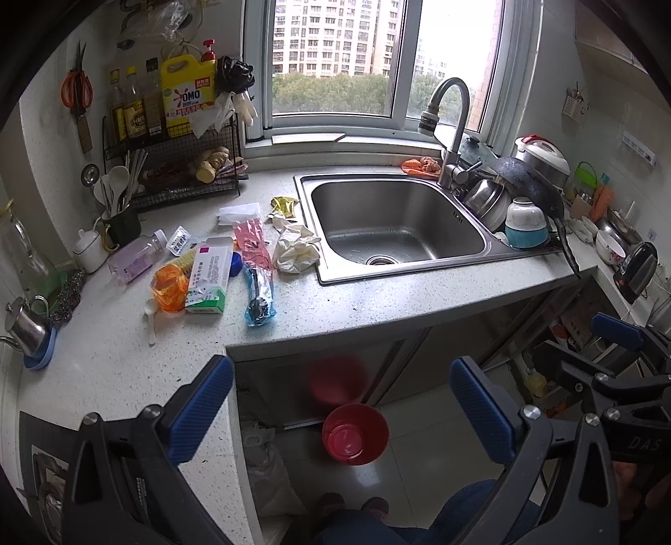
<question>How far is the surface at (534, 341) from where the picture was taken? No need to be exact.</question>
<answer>roughly 99 cm</answer>
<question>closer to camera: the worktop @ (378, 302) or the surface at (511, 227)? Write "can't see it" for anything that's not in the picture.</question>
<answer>the worktop @ (378, 302)</answer>
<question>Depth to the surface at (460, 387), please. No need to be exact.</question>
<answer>roughly 10 cm</answer>
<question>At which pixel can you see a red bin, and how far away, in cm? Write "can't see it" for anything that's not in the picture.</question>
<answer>(355, 434), 88 cm</answer>
